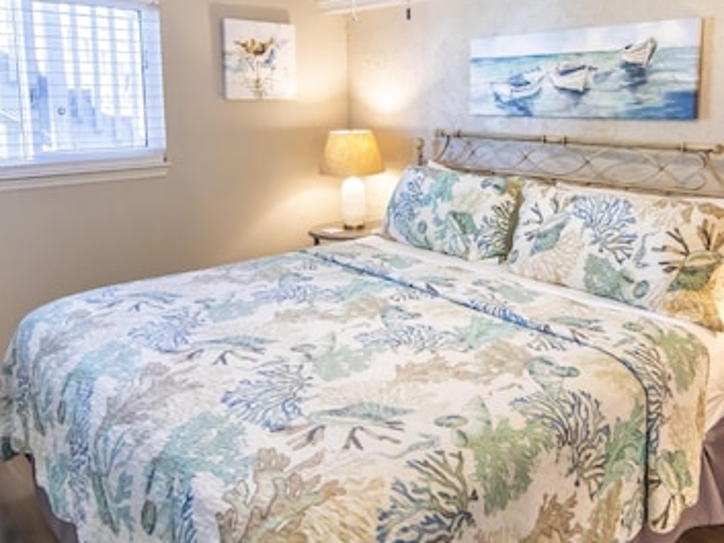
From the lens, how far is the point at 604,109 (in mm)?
2792

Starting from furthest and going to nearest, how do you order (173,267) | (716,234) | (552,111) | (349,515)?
1. (173,267)
2. (552,111)
3. (716,234)
4. (349,515)

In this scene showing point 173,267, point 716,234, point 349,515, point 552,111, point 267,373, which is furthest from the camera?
point 173,267

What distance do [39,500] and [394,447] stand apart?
5.25 ft

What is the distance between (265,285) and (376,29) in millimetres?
2081

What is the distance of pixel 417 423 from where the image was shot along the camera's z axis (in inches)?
59.3

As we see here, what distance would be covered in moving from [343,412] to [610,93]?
1.95 m

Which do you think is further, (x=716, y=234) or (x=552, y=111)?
(x=552, y=111)

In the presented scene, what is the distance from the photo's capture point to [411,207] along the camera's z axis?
3.11 m

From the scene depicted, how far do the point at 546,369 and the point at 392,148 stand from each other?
248 centimetres

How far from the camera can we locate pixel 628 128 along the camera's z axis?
108 inches

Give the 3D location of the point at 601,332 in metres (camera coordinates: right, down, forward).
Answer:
(0.72, 0.18, 1.96)

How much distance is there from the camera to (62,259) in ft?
11.1

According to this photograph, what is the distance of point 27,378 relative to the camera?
2212 millimetres

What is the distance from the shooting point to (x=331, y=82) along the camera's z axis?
4169mm

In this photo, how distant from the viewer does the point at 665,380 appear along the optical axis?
1.82m

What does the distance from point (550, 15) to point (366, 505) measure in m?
2.48

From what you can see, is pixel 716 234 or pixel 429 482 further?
pixel 716 234

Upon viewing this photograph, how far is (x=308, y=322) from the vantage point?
2164mm

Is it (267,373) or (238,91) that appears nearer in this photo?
(267,373)

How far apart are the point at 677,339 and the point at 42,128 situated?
9.52 feet

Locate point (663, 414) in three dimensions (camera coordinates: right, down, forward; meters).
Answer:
(0.83, 0.39, 1.79)

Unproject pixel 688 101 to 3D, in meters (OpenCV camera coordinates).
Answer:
(1.29, -0.67, 2.50)
